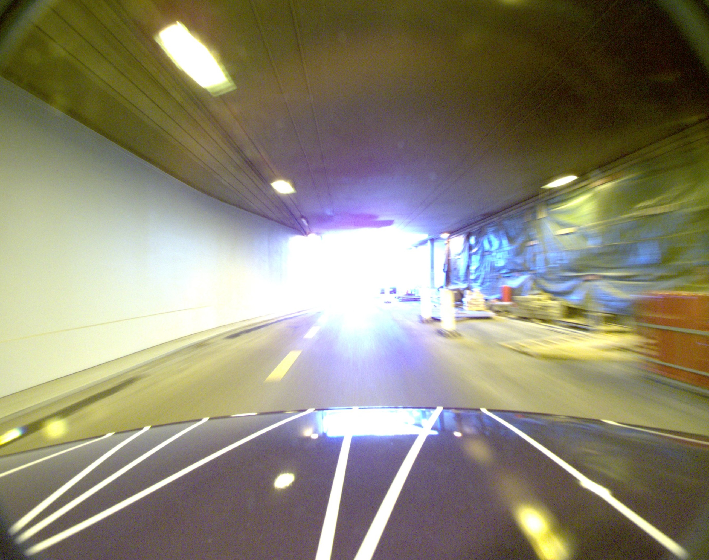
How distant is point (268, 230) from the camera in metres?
11.3

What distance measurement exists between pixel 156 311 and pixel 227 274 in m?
2.99

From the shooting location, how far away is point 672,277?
17.7 ft

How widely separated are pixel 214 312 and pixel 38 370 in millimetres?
4592

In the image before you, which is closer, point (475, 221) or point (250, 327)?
point (250, 327)

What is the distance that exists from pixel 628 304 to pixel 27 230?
11787 millimetres

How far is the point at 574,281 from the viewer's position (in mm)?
7764

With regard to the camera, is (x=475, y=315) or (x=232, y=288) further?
(x=475, y=315)

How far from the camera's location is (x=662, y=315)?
10.7 feet

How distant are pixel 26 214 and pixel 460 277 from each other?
16.3 metres

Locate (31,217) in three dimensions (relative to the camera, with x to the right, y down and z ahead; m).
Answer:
(-4.80, -0.96, 3.68)

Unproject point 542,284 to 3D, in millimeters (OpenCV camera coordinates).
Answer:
(6739, 62, 9009)

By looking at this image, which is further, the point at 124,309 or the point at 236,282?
the point at 236,282

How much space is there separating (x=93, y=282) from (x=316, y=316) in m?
8.31

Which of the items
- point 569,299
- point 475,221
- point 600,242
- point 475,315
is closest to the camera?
point 600,242

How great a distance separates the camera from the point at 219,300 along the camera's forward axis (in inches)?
340

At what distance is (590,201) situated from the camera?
7.23m

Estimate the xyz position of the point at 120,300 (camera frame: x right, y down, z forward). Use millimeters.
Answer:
(-4833, 357, 5115)

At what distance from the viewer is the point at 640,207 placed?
19.8ft

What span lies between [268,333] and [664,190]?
36.0 feet

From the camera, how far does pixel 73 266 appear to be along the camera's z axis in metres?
4.26

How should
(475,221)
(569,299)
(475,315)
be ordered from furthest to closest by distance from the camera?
(475,221)
(475,315)
(569,299)

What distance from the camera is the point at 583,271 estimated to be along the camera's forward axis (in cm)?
745
